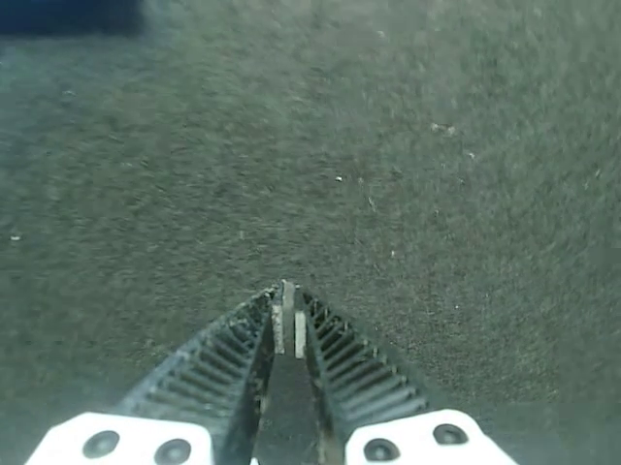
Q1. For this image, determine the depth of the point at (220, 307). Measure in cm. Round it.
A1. 16 cm

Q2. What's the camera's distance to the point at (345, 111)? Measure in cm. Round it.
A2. 15 cm

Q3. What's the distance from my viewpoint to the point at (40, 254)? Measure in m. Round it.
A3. 0.15 m

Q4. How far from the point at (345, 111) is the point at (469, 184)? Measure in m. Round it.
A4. 0.05 m

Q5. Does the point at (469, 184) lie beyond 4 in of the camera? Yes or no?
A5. yes

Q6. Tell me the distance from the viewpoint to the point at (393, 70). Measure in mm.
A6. 143 mm

